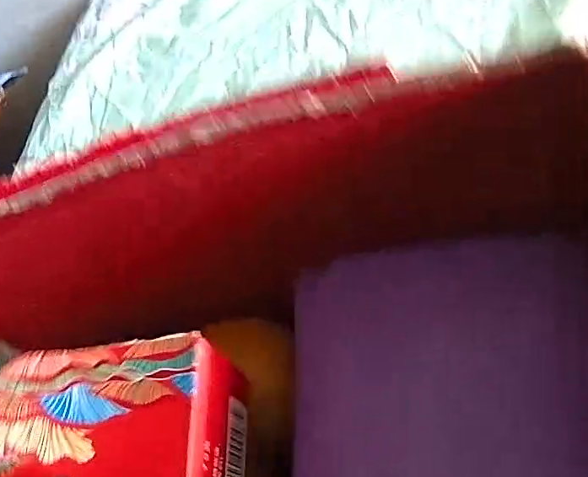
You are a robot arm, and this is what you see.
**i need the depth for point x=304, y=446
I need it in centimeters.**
17.0 centimeters

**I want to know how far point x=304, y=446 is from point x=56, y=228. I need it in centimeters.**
10.0 centimeters

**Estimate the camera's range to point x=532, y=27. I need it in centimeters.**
31.5 centimeters

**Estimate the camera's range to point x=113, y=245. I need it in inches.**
7.7 inches

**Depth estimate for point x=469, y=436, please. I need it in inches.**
6.1 inches

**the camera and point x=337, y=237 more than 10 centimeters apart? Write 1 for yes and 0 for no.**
1

